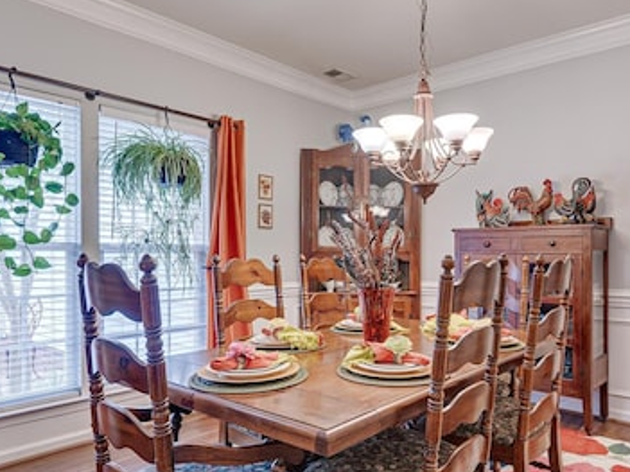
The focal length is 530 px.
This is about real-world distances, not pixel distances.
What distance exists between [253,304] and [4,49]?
1961 millimetres

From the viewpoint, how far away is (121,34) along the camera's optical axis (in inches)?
138

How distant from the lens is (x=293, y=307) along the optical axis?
459 centimetres

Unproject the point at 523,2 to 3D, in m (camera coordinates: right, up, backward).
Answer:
(1.30, 1.44, -3.26)

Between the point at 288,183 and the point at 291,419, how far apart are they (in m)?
3.31

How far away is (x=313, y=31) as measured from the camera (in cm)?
374

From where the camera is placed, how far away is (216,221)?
150 inches

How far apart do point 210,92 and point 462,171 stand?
2.07m

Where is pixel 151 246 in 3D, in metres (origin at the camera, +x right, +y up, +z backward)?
(-1.05, -0.08, -3.54)

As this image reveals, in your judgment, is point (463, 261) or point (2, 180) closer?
point (2, 180)

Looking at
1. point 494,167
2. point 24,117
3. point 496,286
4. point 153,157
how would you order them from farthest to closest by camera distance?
1. point 494,167
2. point 153,157
3. point 24,117
4. point 496,286

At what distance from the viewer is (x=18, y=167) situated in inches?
114

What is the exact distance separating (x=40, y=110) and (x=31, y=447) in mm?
1908

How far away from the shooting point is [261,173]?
14.0 feet

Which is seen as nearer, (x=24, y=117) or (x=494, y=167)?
(x=24, y=117)

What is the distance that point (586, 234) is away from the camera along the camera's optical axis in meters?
3.26

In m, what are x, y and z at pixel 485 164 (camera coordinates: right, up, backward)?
(1.37, 0.57, -4.18)

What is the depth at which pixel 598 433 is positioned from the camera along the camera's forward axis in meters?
3.22

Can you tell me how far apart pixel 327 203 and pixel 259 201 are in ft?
2.13

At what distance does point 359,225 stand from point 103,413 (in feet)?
3.45

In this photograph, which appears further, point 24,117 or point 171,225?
point 171,225

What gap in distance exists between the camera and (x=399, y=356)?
1.73 metres

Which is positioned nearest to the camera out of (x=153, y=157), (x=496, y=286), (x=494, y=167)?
(x=496, y=286)
